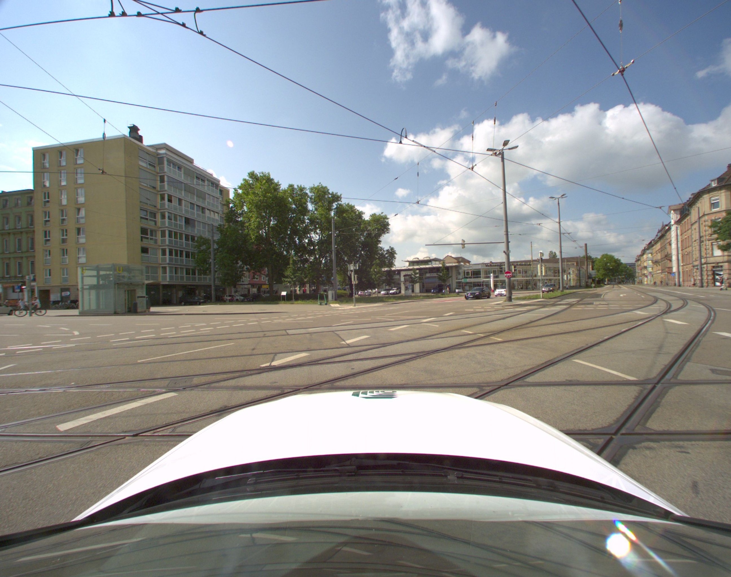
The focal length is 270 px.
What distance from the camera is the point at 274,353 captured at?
6.90 meters

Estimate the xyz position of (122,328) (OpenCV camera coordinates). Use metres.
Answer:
(-12.15, 2.01, 13.40)

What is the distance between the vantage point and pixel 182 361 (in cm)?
636

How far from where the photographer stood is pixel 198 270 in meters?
46.5

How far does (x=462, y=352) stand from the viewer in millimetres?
6333

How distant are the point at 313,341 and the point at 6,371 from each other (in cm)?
672

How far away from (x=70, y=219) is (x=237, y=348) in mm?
49711

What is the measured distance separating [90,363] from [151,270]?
42016 mm

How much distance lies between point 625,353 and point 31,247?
6453 cm

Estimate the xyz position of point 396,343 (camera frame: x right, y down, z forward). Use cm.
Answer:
(71, 153, 746)

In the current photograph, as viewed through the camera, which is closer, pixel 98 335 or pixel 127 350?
pixel 127 350

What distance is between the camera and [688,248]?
55425mm

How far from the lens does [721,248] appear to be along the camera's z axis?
37.0m

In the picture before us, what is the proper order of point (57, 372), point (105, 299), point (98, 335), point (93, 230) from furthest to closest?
point (93, 230) → point (105, 299) → point (98, 335) → point (57, 372)

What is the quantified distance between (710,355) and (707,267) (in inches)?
2402

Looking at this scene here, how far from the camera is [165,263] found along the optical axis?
133 ft

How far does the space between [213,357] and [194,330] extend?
6.46 m

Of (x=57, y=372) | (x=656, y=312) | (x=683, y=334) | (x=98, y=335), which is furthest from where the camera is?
(x=656, y=312)

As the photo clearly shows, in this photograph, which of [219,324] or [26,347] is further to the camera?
[219,324]

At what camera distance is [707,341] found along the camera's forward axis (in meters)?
6.54

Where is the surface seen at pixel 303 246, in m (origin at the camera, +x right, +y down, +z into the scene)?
(-10.20, -6.14, 41.75)

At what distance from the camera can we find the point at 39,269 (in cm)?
3889

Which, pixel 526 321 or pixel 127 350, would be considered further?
pixel 526 321
